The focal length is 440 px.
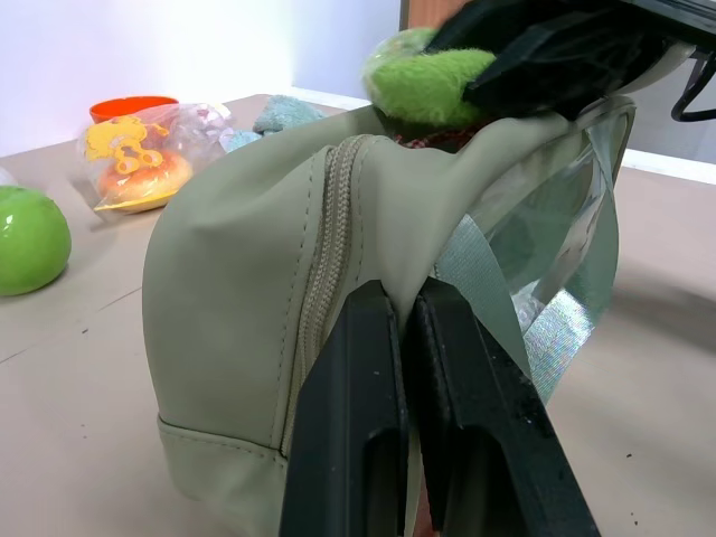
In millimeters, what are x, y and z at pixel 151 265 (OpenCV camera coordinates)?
(-58, -1, 123)

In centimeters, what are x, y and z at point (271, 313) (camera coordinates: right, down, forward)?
(-2.3, 1.2, 11.4)

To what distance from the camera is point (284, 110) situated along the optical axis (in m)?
0.506

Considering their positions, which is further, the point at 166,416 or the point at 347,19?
the point at 347,19

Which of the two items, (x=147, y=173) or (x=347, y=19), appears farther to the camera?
(x=347, y=19)

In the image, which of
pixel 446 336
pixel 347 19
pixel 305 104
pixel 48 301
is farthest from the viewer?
pixel 347 19

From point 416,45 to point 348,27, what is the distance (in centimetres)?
90.3

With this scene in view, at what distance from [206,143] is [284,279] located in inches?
15.81

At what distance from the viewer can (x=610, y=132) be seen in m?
0.179

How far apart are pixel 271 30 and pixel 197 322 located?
81.4cm

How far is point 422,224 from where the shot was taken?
9.3 cm

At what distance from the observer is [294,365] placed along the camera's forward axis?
0.373 ft

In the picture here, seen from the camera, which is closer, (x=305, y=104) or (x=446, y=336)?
(x=446, y=336)

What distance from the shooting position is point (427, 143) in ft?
0.440

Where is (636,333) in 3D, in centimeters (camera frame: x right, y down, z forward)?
(17.8, 4.2, 28.4)

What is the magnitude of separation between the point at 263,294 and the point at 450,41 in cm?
10.2

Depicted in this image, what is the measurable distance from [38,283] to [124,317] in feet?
0.226

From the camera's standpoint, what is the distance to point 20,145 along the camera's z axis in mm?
533

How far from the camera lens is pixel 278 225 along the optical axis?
0.355ft

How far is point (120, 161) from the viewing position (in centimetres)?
38.5

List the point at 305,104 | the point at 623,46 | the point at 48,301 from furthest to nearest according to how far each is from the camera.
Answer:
1. the point at 305,104
2. the point at 48,301
3. the point at 623,46

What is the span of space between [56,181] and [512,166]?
48.8 cm

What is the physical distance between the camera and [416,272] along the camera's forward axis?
3.50 inches
